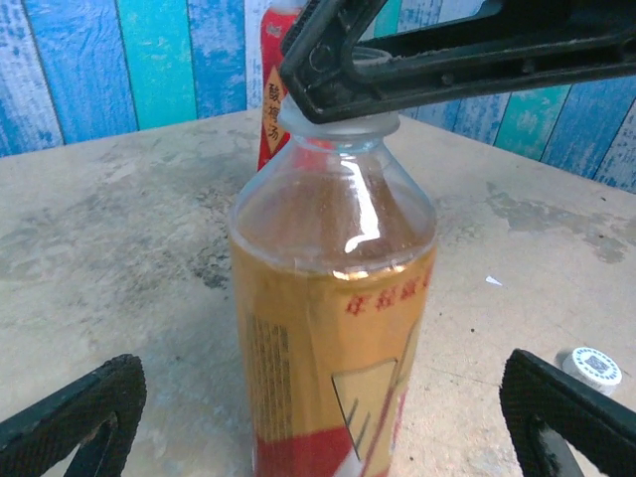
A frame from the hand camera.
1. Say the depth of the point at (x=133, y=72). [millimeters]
505 mm
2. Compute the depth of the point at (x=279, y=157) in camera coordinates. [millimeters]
109 mm
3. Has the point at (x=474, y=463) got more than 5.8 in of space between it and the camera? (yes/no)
yes
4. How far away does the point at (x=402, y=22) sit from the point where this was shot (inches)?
28.2 in
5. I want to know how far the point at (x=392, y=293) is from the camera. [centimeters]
10.2 cm
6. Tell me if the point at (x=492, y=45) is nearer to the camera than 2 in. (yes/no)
no
